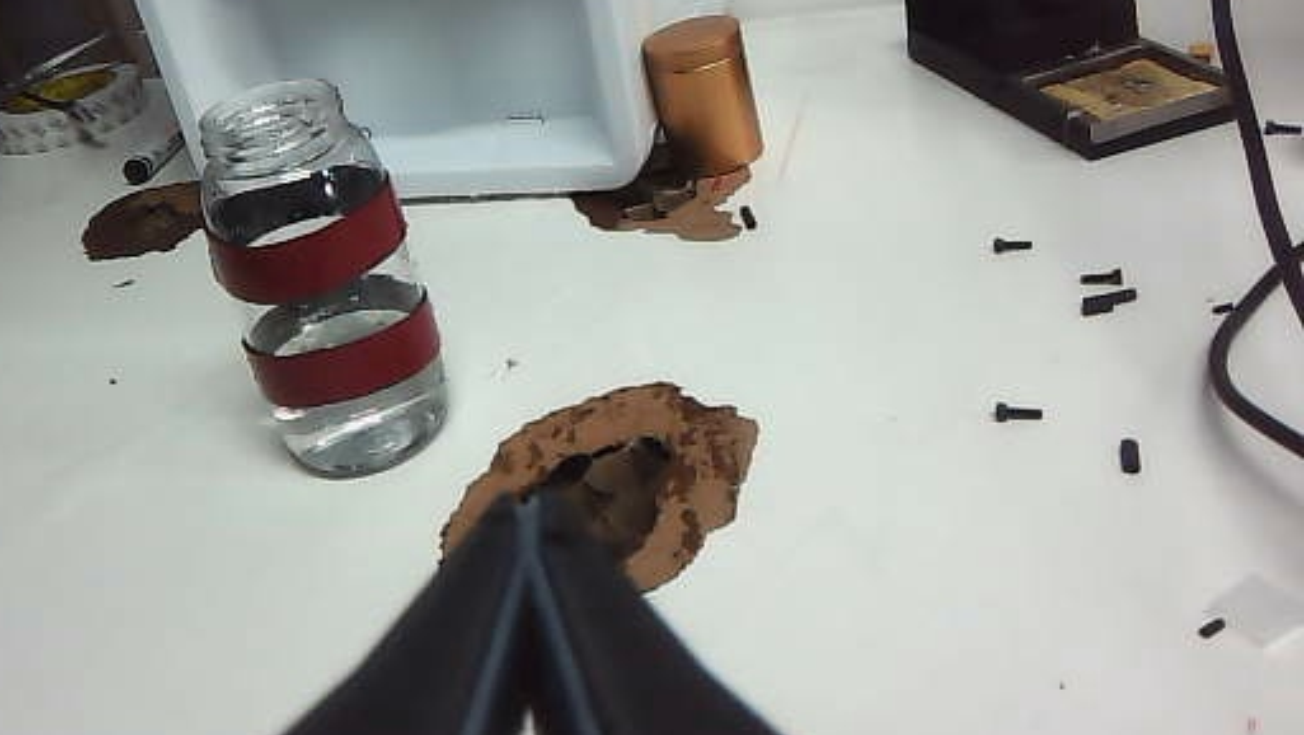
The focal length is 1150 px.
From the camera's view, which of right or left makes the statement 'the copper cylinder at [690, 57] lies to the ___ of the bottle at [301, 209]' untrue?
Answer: left
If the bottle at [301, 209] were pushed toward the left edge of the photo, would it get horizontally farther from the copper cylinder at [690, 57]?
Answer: yes
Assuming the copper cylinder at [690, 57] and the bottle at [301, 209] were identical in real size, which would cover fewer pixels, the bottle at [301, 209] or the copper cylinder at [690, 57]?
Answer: the copper cylinder
